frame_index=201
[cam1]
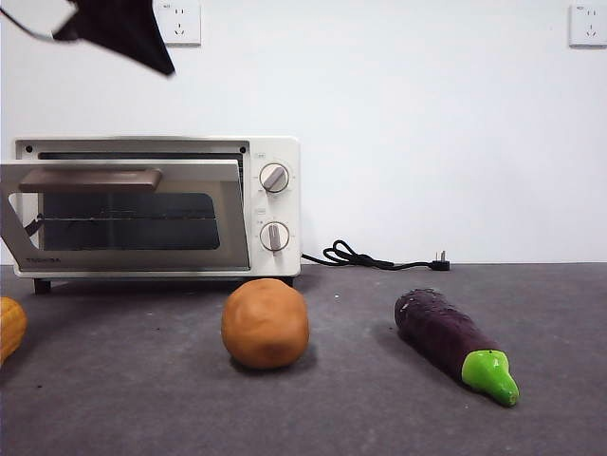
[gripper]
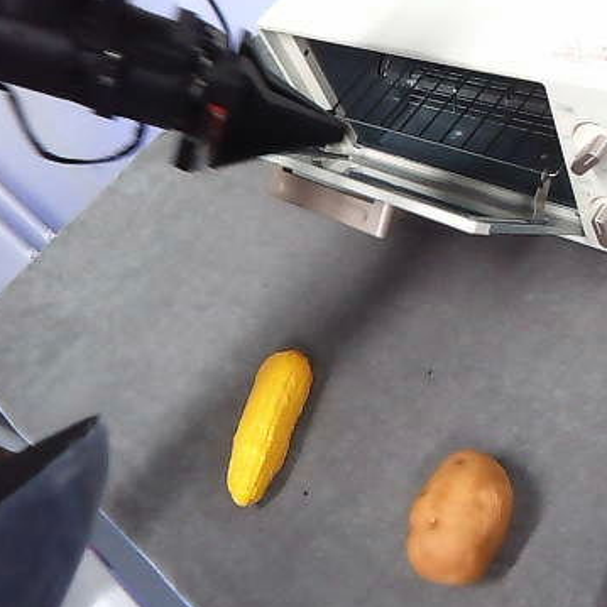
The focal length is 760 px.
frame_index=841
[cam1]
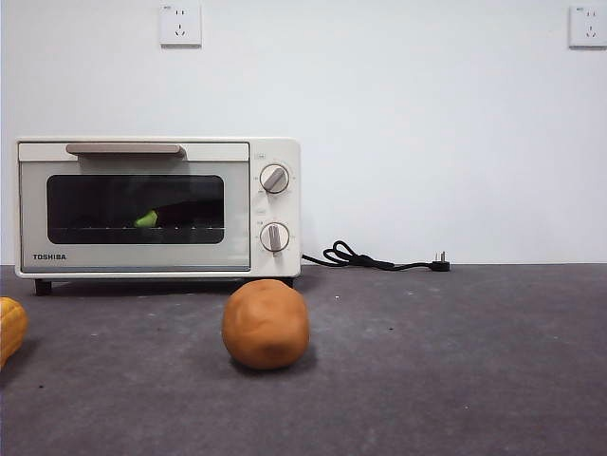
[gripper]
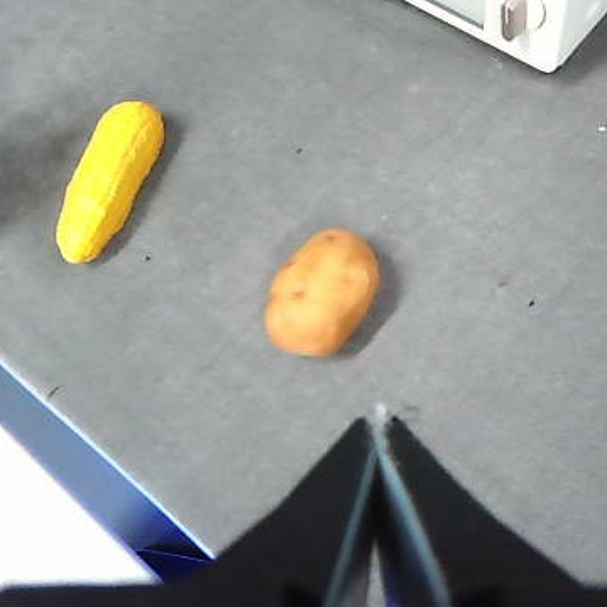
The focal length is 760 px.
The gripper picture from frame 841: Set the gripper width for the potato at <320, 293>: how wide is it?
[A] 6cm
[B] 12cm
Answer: A
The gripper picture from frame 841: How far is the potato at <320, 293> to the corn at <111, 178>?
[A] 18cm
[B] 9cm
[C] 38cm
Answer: A
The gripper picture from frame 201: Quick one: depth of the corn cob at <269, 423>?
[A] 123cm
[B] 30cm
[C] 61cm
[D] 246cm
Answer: C
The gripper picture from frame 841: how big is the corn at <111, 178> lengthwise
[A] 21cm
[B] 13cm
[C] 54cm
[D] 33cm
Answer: B
